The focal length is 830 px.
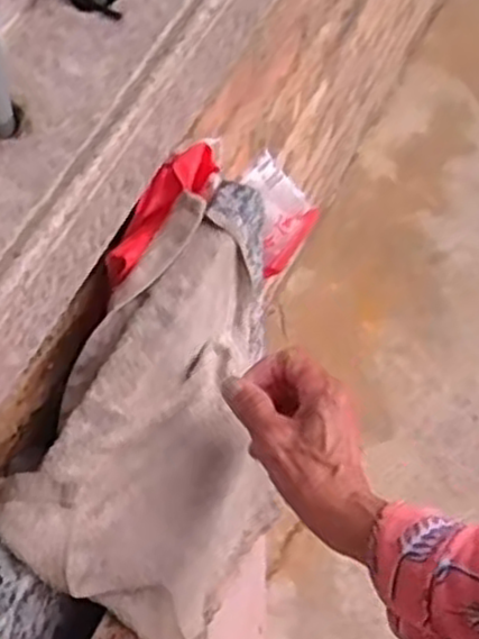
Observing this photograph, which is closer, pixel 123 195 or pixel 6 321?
pixel 6 321

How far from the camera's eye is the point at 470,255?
5.238 ft

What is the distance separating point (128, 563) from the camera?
1.662ft

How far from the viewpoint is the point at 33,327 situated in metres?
0.466

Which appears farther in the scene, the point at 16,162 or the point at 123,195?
the point at 123,195

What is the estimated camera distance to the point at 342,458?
1.531 ft

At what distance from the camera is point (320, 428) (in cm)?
47.0

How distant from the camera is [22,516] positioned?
467 mm

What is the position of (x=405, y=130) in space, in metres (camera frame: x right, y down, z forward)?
(0.324, -0.364, 1.772)

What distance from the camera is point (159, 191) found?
2.014 feet

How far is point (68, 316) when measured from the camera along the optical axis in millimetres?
591

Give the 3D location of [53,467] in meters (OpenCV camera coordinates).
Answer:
(-0.112, 0.089, 0.483)

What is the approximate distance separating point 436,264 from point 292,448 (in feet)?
3.689

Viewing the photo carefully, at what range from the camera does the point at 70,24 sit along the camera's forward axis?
52.9 centimetres

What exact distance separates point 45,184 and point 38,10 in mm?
137

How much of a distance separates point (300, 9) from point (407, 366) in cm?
74.6

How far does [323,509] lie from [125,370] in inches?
6.21

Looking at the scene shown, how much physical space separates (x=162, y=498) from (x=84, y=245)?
0.164m

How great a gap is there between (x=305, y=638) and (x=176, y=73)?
88.1 centimetres

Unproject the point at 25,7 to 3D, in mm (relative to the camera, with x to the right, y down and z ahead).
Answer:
(-131, -186, 525)
